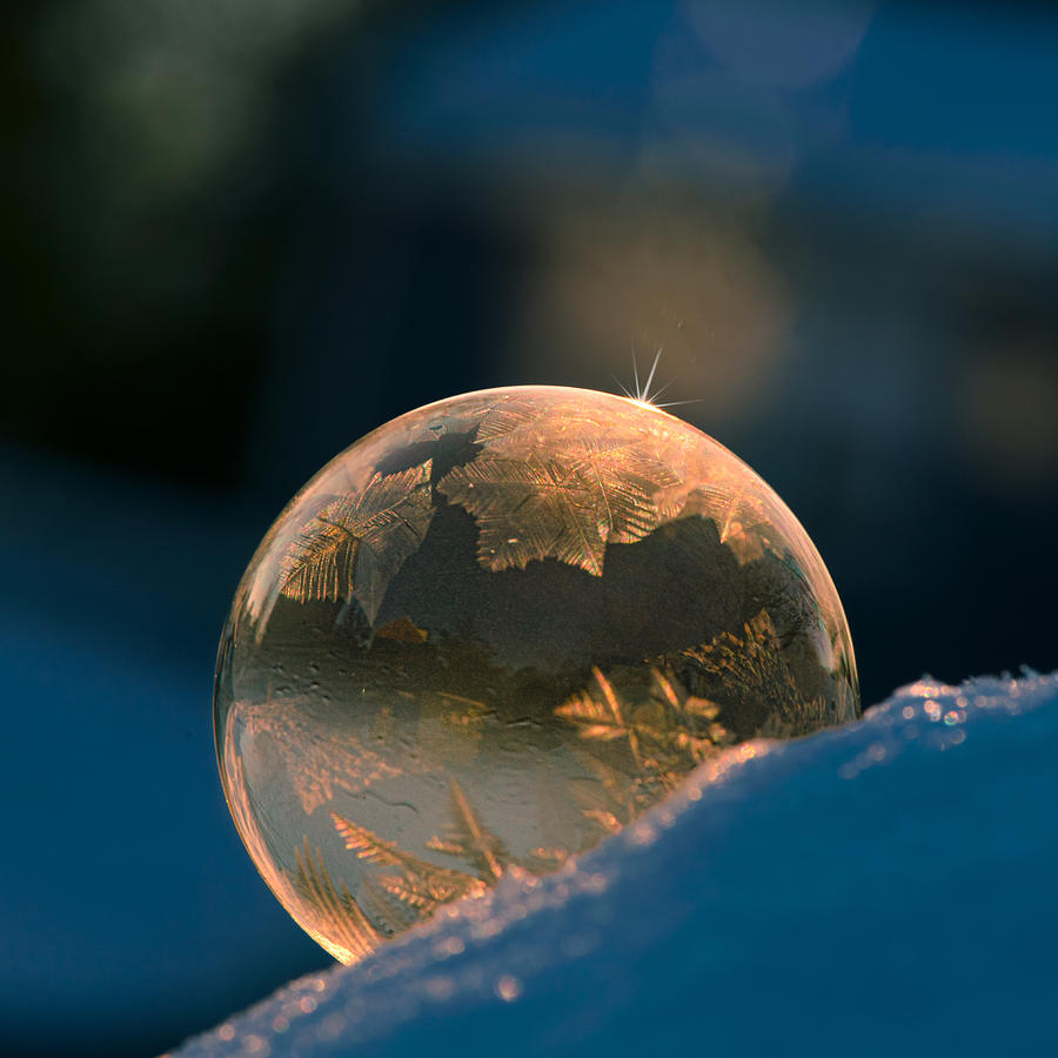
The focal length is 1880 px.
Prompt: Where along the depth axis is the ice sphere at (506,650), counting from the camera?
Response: approximately 5.1 inches

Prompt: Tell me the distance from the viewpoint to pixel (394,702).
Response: approximately 5.1 inches

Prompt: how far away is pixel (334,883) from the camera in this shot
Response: approximately 5.3 inches

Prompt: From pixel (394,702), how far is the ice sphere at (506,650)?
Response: approximately 0.3 inches

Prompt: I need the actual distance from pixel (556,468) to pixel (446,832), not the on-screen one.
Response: approximately 1.1 inches

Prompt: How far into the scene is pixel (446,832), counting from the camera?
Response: approximately 5.1 inches

